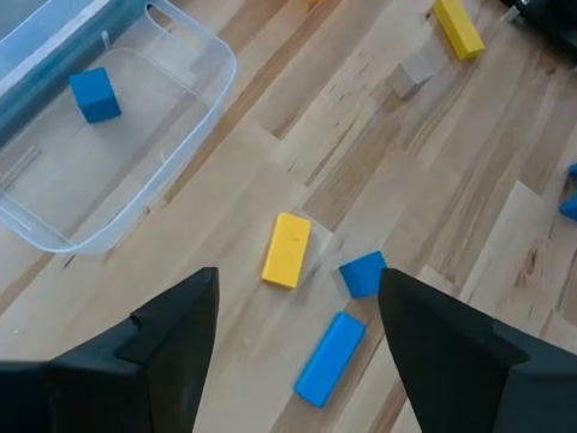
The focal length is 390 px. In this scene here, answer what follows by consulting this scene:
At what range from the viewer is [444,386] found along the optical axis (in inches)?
3.05

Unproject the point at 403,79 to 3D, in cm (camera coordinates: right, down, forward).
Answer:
(11.5, -13.8, 39.9)

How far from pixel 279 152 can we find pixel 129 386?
33.0 centimetres

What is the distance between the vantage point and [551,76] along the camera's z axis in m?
0.47

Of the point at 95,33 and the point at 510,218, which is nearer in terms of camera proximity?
the point at 95,33

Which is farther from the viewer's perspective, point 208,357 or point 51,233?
point 51,233

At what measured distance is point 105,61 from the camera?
351 millimetres

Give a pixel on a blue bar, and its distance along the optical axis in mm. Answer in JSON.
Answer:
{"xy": [328, 356], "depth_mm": 317}

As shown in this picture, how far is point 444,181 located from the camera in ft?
1.32

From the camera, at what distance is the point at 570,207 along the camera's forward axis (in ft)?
1.36

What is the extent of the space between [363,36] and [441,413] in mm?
422

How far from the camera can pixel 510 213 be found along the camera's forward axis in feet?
1.35

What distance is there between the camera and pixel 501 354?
0.06 meters

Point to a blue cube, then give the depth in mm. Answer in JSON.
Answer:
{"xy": [363, 273], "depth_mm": 327}

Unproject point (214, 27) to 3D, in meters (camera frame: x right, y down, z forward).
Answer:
(-0.075, -0.190, 0.388)

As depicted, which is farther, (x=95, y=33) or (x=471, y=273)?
(x=471, y=273)

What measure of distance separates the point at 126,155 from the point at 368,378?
0.28 m

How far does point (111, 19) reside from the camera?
0.34 metres

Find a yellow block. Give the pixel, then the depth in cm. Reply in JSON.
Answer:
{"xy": [286, 248], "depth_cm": 33.2}
